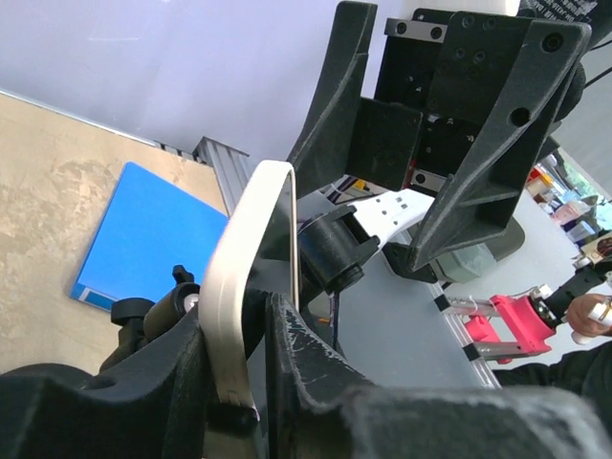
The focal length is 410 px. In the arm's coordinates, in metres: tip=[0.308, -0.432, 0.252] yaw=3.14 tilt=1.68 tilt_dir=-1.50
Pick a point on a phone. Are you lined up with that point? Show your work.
Phone: at (254, 257)
Going straight down, the gripper lands at: (246, 302)
Offset right in the picture ≈ -0.016 m
Offset up in the picture ≈ -0.013 m (measured parallel to the ground, though from here the point appears above the landing spot)
Picture right, in the arm's axes = (cos(yaw), sin(yaw)) = (cos(3.14), sin(3.14)) = (-1.000, 0.002)
Picture up, in the arm's axes = (-sin(yaw), cos(yaw)) = (-0.002, -1.000)
Move = offset right × picture right + offset up × picture up = -0.016 × (-1.000, 0.002) + (-0.013) × (-0.002, -1.000) = (0.016, 0.013) m
Goal = tip + move = (0.308, -0.432) + (0.016, 0.013) = (0.324, -0.419) m
Length of the move = √(0.016² + 0.013²) = 0.021 m
Lined up (within 0.02 m)? 0.021 ≥ 0.02, so no
